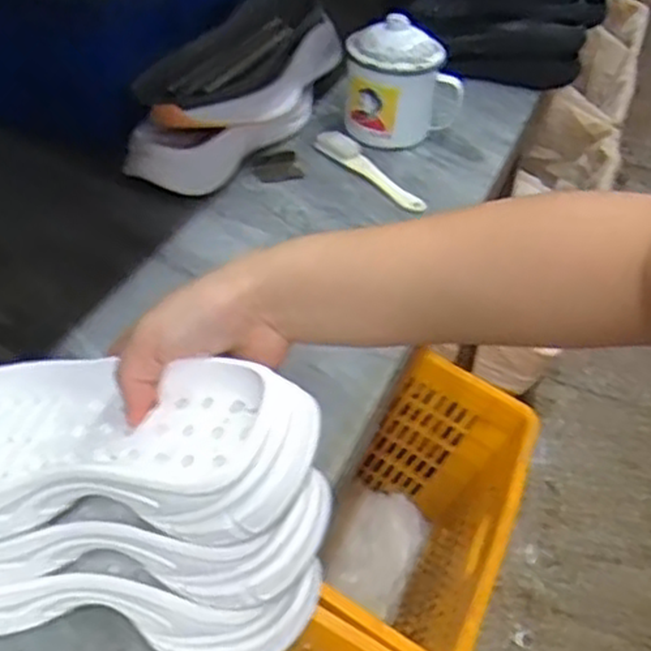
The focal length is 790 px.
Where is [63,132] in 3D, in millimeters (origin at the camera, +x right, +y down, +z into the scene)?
(-298, -220, 898)

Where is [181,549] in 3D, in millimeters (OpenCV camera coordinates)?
(-72, 113, 408)

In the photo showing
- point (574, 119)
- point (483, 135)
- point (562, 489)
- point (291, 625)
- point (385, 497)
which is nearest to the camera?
point (291, 625)

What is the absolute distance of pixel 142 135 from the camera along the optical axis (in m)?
0.775

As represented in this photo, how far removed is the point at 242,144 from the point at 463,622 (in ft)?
2.148

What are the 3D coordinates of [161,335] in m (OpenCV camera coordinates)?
(-0.084, 0.005, 0.407)

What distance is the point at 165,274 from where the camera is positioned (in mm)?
701

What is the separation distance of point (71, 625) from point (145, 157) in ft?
1.514

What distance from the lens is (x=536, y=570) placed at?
155.4 centimetres

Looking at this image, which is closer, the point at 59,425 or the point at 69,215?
the point at 59,425

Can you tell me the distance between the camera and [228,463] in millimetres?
383

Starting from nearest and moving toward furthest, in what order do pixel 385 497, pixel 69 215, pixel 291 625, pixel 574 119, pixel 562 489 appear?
pixel 291 625, pixel 69 215, pixel 385 497, pixel 562 489, pixel 574 119

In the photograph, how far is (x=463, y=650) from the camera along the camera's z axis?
96.8cm

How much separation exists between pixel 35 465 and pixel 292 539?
0.483ft

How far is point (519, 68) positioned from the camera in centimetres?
103.7

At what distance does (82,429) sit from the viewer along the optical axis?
442 mm

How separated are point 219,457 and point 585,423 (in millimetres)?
1620

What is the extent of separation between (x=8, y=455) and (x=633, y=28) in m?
2.660

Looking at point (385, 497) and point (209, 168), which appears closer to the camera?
point (209, 168)

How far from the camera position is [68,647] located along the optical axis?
1.471 ft

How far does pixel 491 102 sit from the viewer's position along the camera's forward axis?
1.018 m

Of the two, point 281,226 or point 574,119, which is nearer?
point 281,226

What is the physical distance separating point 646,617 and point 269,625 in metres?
1.322
